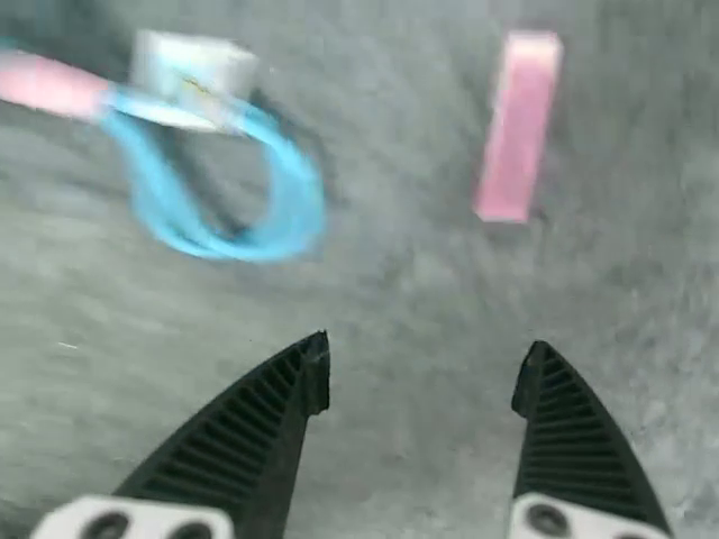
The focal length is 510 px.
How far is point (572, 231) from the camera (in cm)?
19.7
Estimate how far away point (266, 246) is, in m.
0.194
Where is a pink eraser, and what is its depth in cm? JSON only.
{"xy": [517, 124], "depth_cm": 16.9}
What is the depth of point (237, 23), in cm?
17.2
